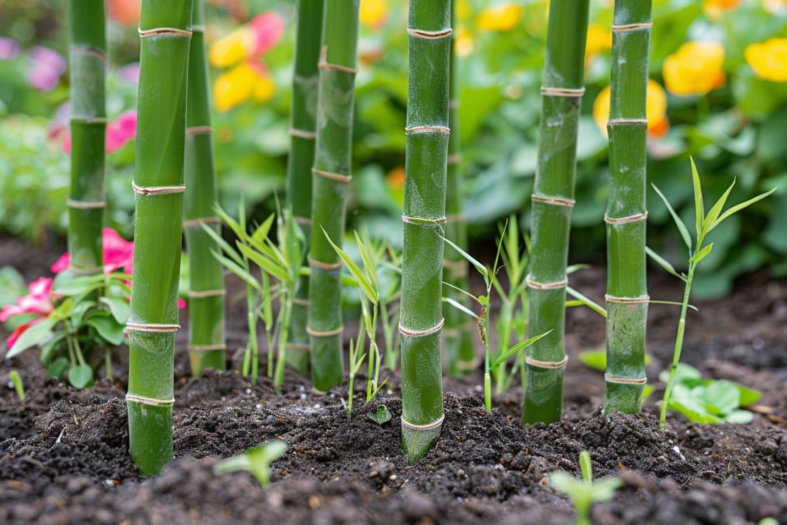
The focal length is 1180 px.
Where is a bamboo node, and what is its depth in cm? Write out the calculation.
Position in the image: (152, 327)
Endpoints: (126, 327), (180, 327)
Size in the image = 180 − 126 = 54 px
Real size ≈ 4.5 cm
Distance from the camera = focal length × real size ÷ size in the image = 1180 × 4.5 ÷ 54 = 98.3 cm
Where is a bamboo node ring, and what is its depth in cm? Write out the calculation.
Position in the image: (157, 189)
Endpoints: (131, 186), (185, 189)
Size in the image = √((185 − 131)² + (189 − 186)²) = 54 px
Real size ≈ 4.4 cm
Distance from the camera = focal length × real size ÷ size in the image = 1180 × 4.4 ÷ 54 = 96.1 cm
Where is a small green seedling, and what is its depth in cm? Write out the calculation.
Position in the image: (694, 260)
Endpoints: (661, 430), (692, 159)
Size in the image = √((692 − 661)² + (430 − 159)²) = 273 px
Real size ≈ 23.8 cm
Distance from the camera = focal length × real size ÷ size in the image = 1180 × 23.8 ÷ 273 = 102.9 cm
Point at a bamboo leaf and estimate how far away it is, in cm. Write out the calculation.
Position in the image: (675, 218)
Endpoints: (652, 182), (690, 249)
Size in the image = √((690 − 652)² + (249 − 182)²) = 77 px
Real size ≈ 6.8 cm
Distance from the camera = focal length × real size ÷ size in the image = 1180 × 6.8 ÷ 77 = 104.2 cm
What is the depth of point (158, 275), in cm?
97.0
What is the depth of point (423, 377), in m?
1.012
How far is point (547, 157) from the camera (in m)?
1.098
